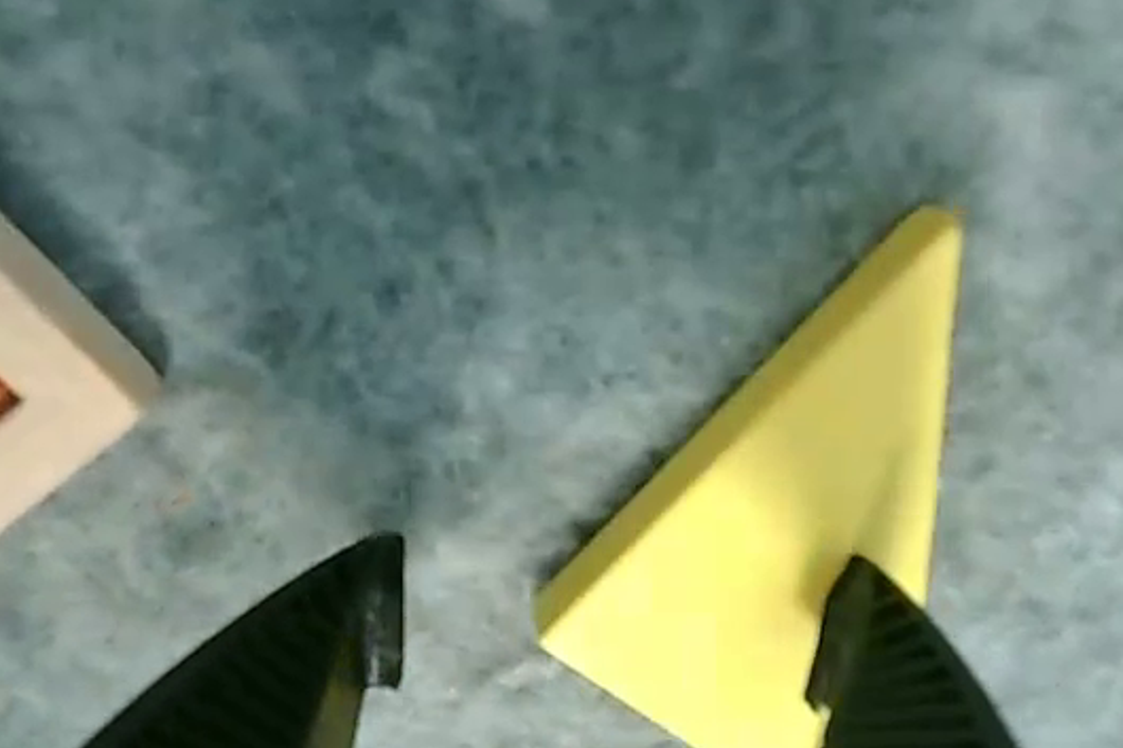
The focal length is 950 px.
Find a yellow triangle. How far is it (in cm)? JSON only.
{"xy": [687, 607], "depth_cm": 12.0}
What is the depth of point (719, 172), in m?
0.11
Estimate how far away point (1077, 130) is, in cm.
10.6
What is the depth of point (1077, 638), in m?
0.13
